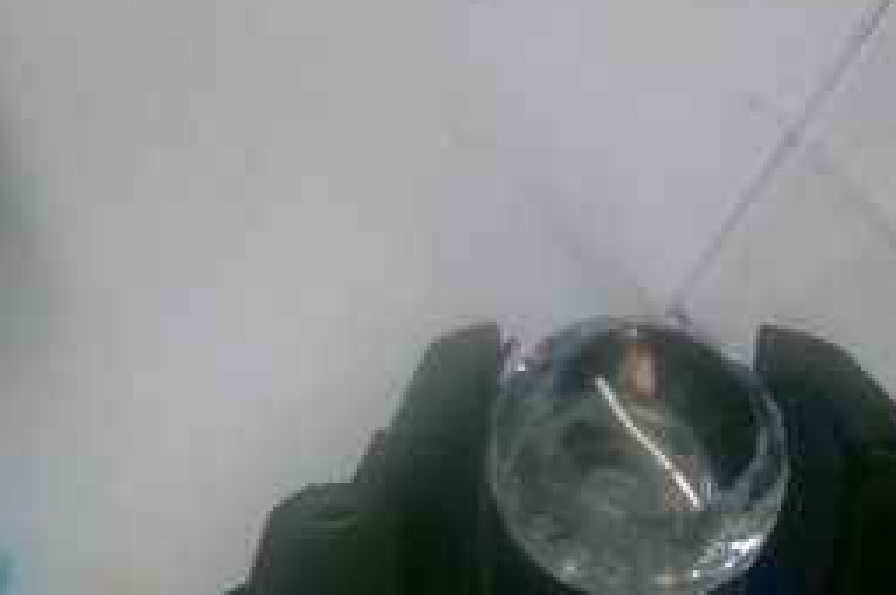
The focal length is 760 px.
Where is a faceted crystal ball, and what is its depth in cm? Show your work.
Location: (635, 446)
Edge pixels: (491, 462), (785, 462)
Size in pixels = 785 − 491 = 294 px
True size ≈ 3.3 cm
Depth = focal length × true size ÷ size in pixels = 760 × 3.3 ÷ 294 = 8.5 cm
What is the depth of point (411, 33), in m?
0.230
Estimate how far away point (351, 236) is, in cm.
19.2
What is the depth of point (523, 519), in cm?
8.5
